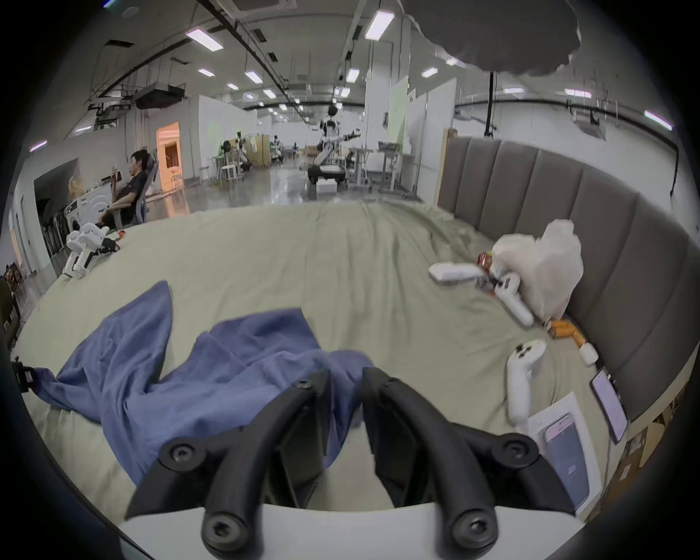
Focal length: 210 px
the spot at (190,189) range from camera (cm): 416.9
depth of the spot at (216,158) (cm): 455.0
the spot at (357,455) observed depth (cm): 15.5
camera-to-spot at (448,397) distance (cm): 20.7
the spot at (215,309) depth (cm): 29.8
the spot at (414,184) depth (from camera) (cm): 312.5
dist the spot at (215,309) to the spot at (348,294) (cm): 23.1
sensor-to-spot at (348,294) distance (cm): 35.3
